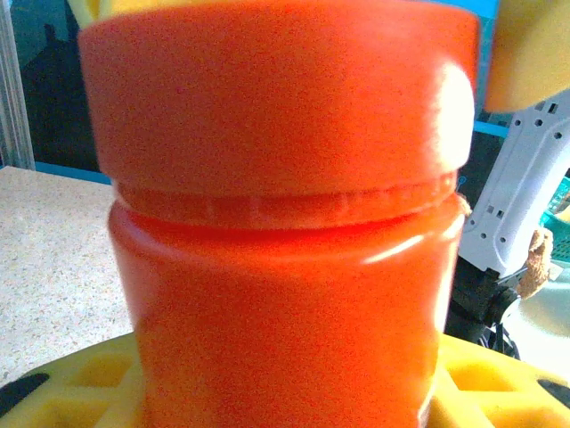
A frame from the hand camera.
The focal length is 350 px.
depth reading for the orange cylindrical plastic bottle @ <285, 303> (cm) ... 4.5
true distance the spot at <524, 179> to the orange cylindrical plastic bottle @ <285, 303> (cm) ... 36.8
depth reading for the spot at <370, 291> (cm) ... 4.7
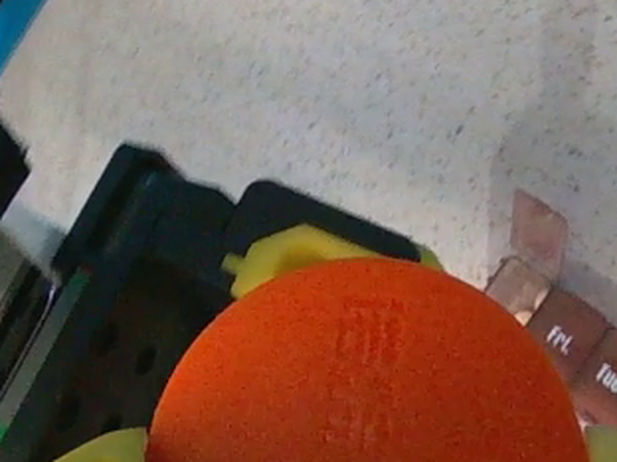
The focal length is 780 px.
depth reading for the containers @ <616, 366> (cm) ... 30.9
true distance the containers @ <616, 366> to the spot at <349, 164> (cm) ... 18.7
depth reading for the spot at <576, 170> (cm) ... 36.1
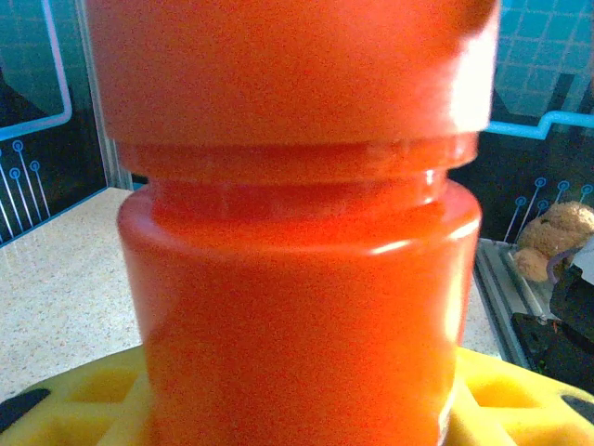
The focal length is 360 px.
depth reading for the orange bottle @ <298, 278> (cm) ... 4.2
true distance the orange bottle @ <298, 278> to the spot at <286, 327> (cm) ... 0.7
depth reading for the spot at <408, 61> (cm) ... 4.1
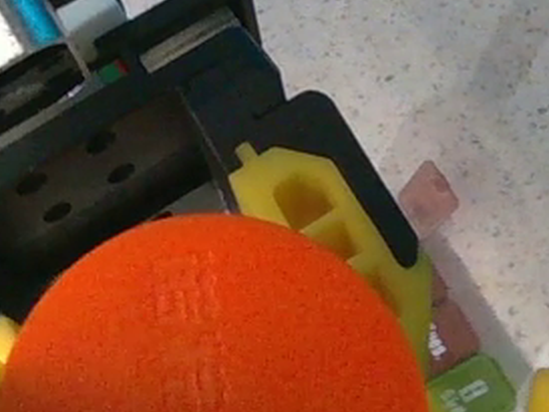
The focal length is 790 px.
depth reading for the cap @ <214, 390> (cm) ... 8.9
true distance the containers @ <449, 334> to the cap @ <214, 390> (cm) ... 31.8
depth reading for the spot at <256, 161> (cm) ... 15.3
